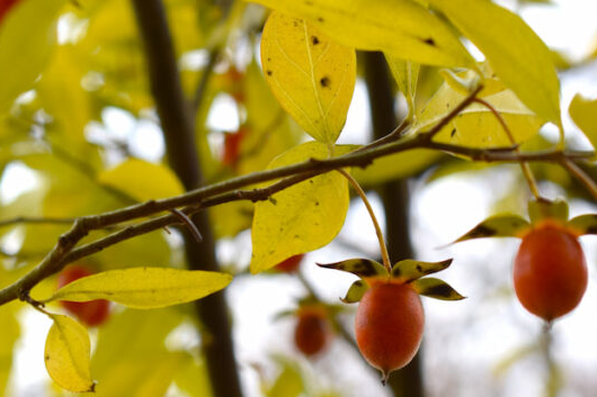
The depth of the green leaf near (143,286) is 24 cm.
Measured along its longest side, the green leaf near (143,286) is about 4 cm.
